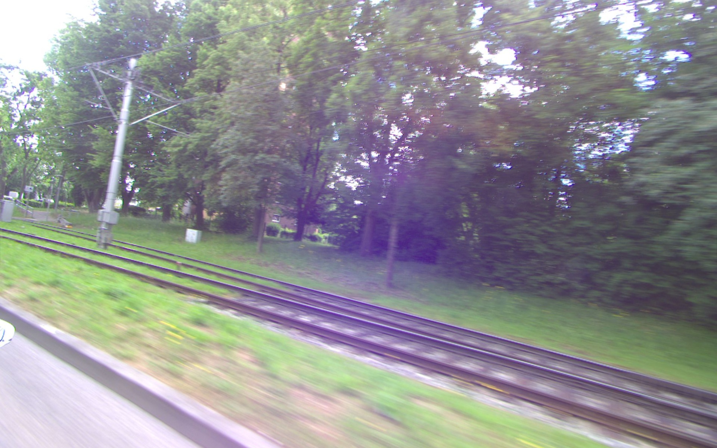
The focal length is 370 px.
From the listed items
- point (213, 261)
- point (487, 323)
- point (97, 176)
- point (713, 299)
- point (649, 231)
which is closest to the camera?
point (487, 323)

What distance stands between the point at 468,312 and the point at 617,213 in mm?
6401

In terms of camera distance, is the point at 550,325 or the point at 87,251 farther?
the point at 87,251

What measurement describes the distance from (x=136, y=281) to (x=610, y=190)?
1606 cm

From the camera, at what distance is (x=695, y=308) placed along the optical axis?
12.1 meters

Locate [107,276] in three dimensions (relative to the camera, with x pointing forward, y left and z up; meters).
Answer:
(8.86, 6.07, -0.97)

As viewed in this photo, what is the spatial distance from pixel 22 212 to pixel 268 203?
1303 inches

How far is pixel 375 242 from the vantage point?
23107 mm

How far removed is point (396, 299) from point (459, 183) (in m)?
4.59

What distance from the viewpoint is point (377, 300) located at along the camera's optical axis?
11908mm

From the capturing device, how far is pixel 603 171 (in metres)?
14.5

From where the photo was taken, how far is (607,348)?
977 cm

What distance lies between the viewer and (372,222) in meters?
21.1

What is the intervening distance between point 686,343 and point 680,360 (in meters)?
1.70

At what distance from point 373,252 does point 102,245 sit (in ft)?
46.8

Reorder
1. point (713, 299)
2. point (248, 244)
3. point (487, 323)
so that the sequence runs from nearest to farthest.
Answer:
1. point (487, 323)
2. point (713, 299)
3. point (248, 244)

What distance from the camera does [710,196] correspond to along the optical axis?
9196mm

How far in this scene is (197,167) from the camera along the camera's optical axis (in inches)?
1027

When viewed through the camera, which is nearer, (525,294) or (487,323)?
(487,323)

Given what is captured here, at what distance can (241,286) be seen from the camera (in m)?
11.1

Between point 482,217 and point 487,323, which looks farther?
point 482,217

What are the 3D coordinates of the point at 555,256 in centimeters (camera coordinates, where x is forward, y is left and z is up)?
(1432, -761, -83)

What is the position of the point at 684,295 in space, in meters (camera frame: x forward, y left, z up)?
(12.21, -10.76, -1.97)
